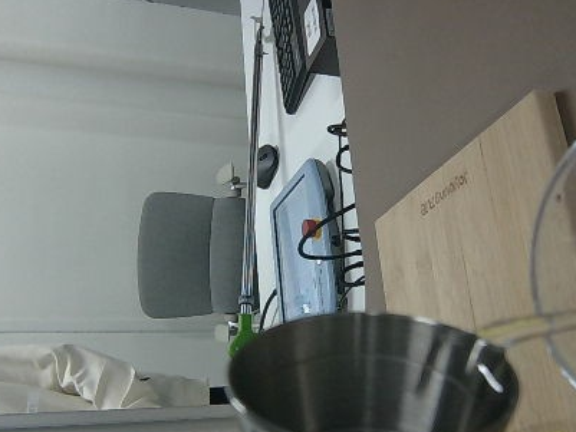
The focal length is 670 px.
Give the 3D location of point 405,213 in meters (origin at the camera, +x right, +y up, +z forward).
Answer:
(0.103, 0.002, 0.581)

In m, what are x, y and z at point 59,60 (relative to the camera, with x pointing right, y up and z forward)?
(-0.831, 0.565, 2.465)

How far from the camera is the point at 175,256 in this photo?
2316 millimetres

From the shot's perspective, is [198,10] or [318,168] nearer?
[318,168]

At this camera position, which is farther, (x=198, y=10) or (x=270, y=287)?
(x=198, y=10)

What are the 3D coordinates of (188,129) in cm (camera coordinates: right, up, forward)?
(-41.8, 36.4, 283.7)

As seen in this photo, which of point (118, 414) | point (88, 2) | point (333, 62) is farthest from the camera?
point (88, 2)

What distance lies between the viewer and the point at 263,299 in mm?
1305

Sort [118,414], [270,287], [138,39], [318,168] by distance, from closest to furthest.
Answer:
[118,414]
[318,168]
[270,287]
[138,39]

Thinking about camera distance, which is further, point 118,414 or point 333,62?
point 333,62

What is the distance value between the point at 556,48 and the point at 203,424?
1.293 feet

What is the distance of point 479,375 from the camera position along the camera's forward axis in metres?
0.197

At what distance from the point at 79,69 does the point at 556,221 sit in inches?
100.56

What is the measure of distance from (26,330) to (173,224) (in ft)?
2.214

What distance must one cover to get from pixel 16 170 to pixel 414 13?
2299 millimetres

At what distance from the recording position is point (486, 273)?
468 millimetres

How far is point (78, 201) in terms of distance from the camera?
2.653 m

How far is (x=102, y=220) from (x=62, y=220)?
150mm

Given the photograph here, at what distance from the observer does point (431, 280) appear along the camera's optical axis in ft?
1.758

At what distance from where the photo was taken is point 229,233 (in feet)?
7.577

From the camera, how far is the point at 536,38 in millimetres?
455

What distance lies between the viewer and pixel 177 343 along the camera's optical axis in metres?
2.603

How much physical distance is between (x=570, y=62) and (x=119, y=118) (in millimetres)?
2472
